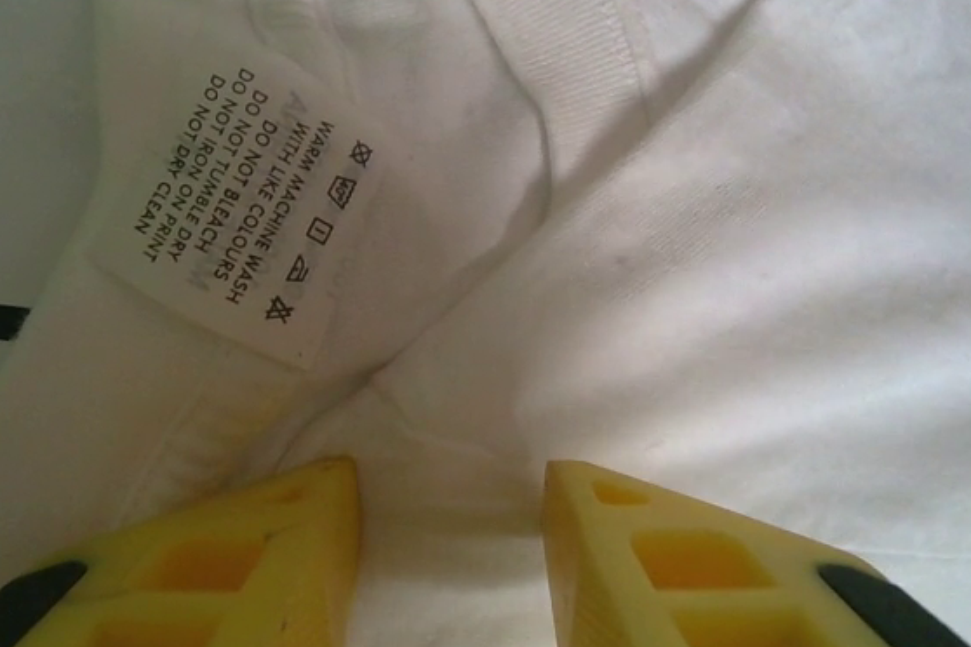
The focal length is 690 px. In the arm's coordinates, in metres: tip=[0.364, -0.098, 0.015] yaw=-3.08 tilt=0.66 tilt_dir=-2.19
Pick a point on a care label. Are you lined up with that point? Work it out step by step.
Care label: at (260, 232)
Going straight down, the gripper lands at: (447, 492)
Error right in the image ≈ -0.025 m
Error up in the image ≈ 0.036 m
Image right, in the arm's axes = (cos(yaw), sin(yaw)) = (cos(-3.08), sin(-3.08)) = (-0.998, -0.062)
Image up, in the arm's axes = (-sin(yaw), cos(yaw)) = (0.062, -0.998)
Move = error right × image right + error up × image up = -0.025 × (-0.998, -0.062) + 0.036 × (0.062, -0.998) = (0.027, -0.034) m
Goal = tip + move = (0.364, -0.098) + (0.027, -0.034) = (0.391, -0.132) m
Length of the move = √(0.027² + (-0.034)²) = 0.043 m
Lined up (within 0.02 m)? 0.043 ≥ 0.02, so no
